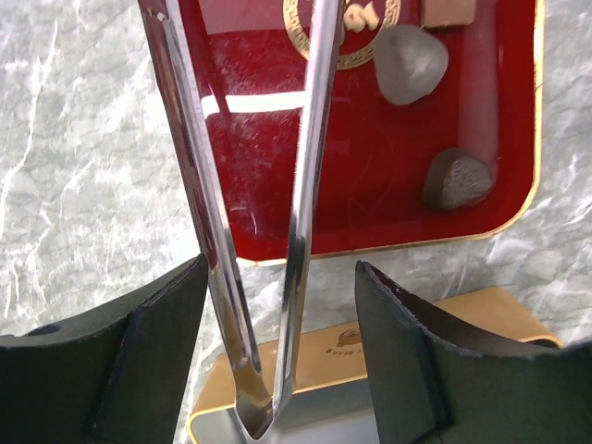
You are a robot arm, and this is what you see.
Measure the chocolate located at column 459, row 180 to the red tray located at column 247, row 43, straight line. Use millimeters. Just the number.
125
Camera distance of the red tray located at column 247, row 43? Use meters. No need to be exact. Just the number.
0.18
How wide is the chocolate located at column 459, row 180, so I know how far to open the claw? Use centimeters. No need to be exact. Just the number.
3
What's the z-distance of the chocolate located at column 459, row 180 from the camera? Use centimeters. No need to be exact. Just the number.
18
